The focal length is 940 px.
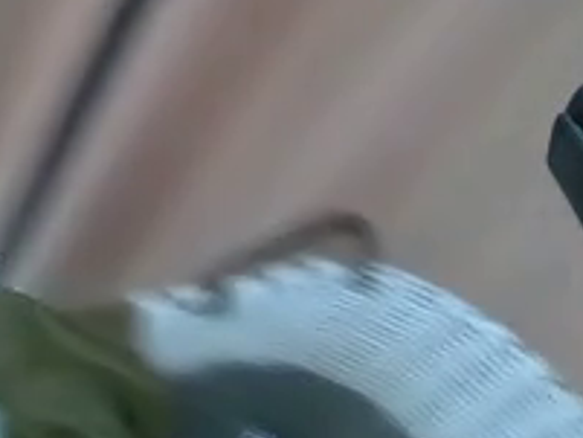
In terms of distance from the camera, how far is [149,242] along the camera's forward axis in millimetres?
1003

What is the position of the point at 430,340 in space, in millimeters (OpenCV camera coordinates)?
(106, 97, 791)

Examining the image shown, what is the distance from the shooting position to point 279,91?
2.799 ft

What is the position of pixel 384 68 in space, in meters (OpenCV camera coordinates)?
(0.076, -0.130, 0.828)

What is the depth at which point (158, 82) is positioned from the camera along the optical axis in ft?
2.809

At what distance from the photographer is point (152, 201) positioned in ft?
3.154

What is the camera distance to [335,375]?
2.668 ft

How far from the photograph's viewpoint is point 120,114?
0.888 meters

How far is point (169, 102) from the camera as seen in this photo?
2.855ft

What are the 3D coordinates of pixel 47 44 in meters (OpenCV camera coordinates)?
(-0.225, -0.160, 0.844)

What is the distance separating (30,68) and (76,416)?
0.438 meters

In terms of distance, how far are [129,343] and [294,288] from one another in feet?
0.539

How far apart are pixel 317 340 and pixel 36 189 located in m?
0.366

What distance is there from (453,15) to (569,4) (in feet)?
0.285

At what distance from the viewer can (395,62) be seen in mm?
824

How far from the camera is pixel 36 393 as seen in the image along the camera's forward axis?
50.6 centimetres
